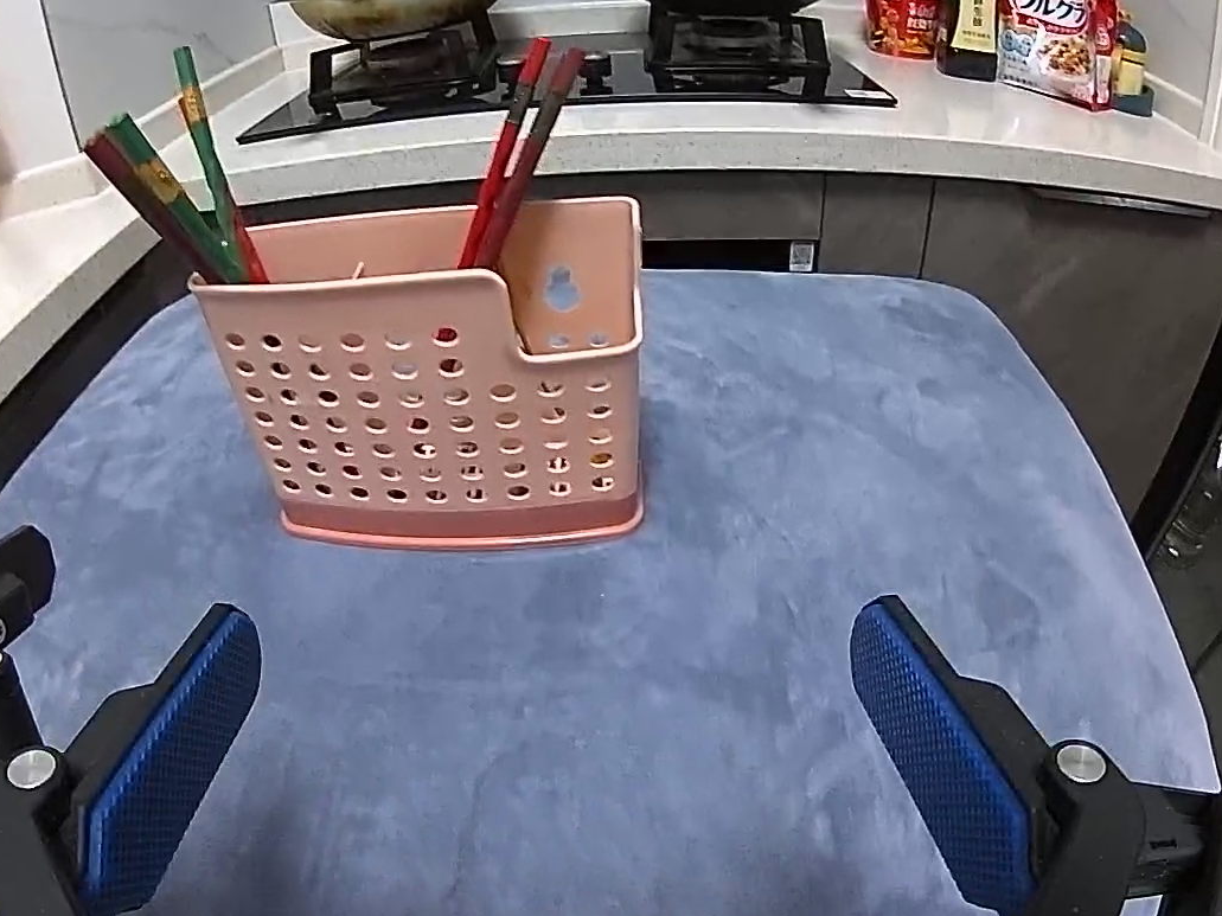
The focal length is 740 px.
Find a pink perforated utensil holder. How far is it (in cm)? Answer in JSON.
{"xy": [397, 410], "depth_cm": 30.2}
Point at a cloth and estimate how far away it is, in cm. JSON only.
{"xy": [555, 849], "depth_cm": 23.0}
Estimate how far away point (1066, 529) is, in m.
0.313
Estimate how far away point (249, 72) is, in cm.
105.4
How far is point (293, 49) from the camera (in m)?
1.160
